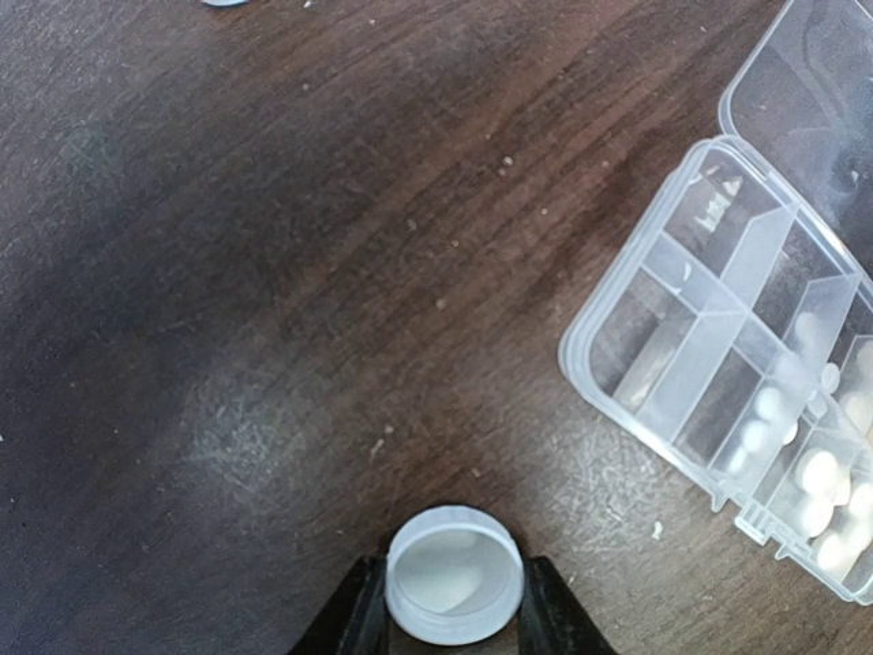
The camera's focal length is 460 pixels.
1. Before grasping the white bottle cap at 456,569, what lateral and vertical alignment move is needed?
Approximately 0.0 centimetres to the right and 0.4 centimetres up.
